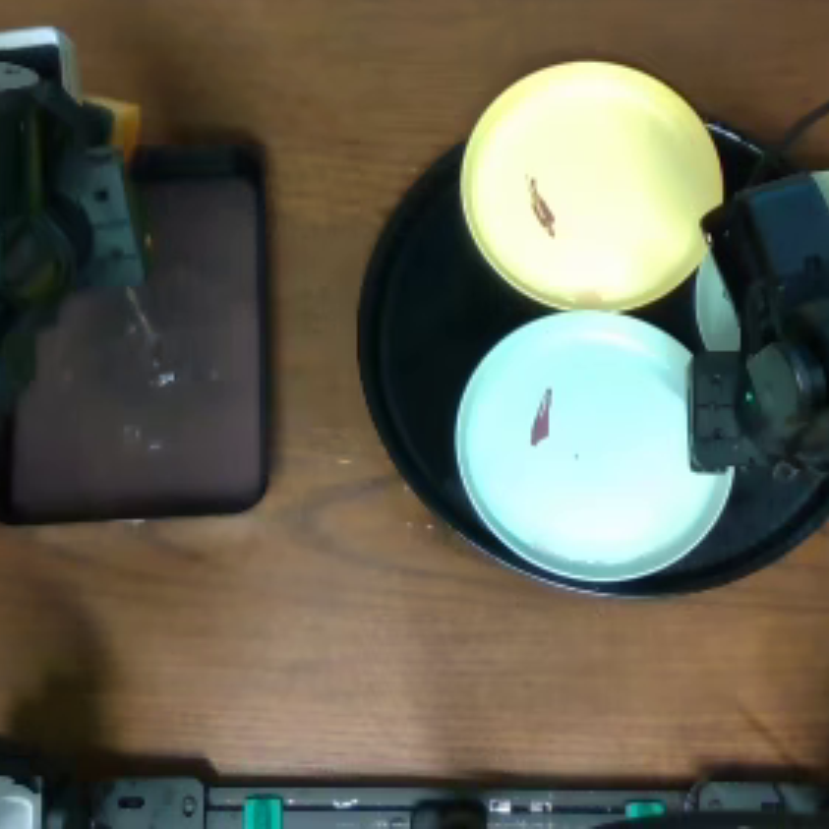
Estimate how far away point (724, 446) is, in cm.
74.7
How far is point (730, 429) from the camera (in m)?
0.75
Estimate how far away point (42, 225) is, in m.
0.62
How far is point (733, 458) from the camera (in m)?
0.74
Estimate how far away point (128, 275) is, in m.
0.68
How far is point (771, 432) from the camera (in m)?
0.70
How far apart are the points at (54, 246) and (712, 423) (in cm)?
37.4
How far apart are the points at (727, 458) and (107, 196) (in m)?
0.36
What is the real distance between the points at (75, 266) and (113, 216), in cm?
3.9
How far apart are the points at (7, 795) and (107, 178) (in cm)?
30.9
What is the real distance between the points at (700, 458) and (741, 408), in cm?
3.7
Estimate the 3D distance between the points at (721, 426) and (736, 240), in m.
0.13
